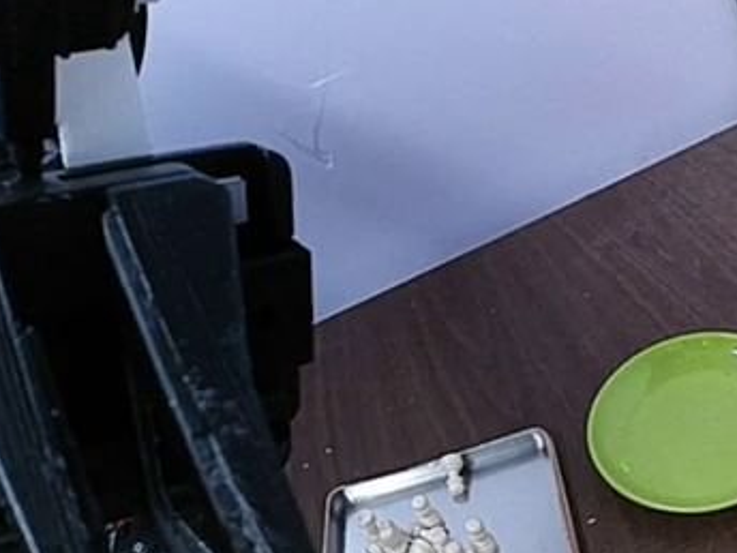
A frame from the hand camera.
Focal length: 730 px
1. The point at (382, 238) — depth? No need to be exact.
It's roughly 78 cm from the lens.
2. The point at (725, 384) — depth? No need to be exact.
It's roughly 45 cm from the lens.
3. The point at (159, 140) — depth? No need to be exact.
It's roughly 70 cm from the lens.
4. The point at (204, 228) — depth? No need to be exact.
It's roughly 11 cm from the lens.
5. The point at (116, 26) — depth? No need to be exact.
It's roughly 10 cm from the lens.
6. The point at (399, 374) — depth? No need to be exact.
It's roughly 63 cm from the lens.
